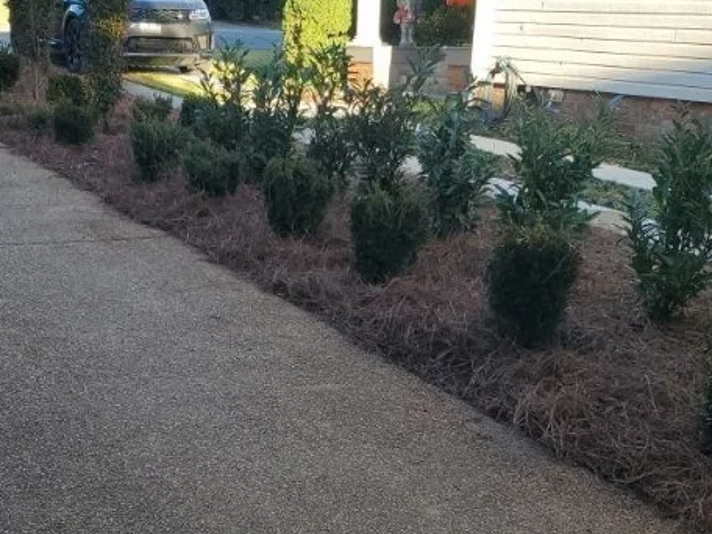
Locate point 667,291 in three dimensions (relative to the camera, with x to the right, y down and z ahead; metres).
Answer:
(1.45, 0.11, 5.20)

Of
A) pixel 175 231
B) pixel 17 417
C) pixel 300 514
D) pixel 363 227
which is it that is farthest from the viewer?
pixel 175 231

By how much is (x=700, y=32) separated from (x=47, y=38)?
700cm

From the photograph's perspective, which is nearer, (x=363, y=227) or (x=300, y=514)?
(x=300, y=514)

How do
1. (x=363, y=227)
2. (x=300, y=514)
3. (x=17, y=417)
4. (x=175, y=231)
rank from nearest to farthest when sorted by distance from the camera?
(x=300, y=514)
(x=17, y=417)
(x=363, y=227)
(x=175, y=231)

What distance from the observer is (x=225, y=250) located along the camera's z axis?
22.0ft

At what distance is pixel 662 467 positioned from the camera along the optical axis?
384 centimetres

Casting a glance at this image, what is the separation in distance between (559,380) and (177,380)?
5.08 ft

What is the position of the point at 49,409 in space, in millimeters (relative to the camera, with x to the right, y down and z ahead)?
(-1135, 529, 4227)

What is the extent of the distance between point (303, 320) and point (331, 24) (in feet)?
41.1

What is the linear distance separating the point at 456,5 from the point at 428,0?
4.49 m

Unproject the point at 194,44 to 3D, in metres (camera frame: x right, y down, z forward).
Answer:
(-2.42, -3.34, 17.04)

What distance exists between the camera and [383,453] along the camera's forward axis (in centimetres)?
399

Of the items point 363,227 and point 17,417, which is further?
point 363,227

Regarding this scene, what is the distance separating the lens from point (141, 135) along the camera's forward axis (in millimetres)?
8422

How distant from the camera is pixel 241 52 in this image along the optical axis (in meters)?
9.05

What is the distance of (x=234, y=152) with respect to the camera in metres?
8.05

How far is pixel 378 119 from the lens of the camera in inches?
284

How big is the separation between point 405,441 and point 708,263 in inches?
95.3

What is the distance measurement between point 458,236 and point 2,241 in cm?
273

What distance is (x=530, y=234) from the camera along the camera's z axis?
488 centimetres

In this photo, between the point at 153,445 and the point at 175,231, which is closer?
the point at 153,445

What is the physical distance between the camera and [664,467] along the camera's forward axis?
3.83m
